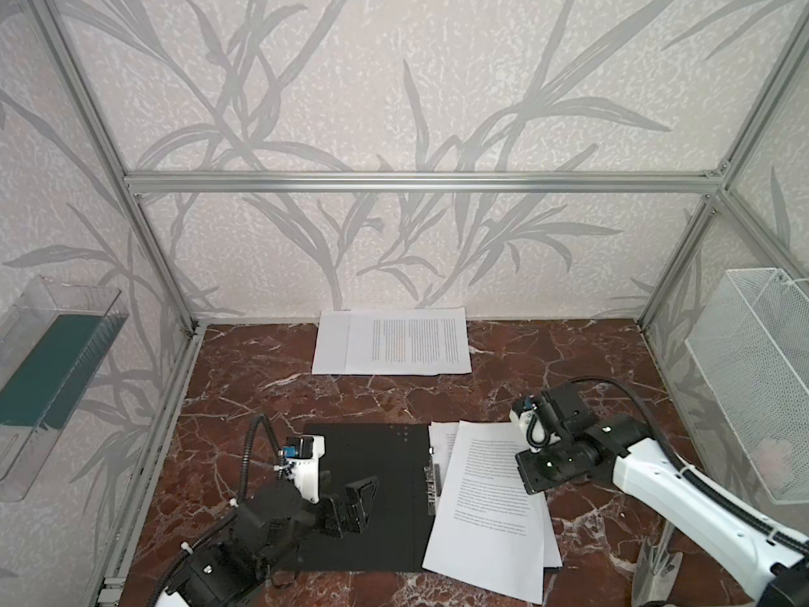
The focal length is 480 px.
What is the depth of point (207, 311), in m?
1.247
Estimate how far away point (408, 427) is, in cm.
104.0
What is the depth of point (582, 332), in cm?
122.6
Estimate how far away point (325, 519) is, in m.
0.661
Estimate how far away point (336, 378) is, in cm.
112.6
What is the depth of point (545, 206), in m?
1.037
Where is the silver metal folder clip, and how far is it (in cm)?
(430, 472), 96.0 cm
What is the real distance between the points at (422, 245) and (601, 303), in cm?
50.7
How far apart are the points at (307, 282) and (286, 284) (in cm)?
5.3
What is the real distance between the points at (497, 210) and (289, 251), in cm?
48.0
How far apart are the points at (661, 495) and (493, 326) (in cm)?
75.3
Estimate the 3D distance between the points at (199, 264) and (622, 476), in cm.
99.6
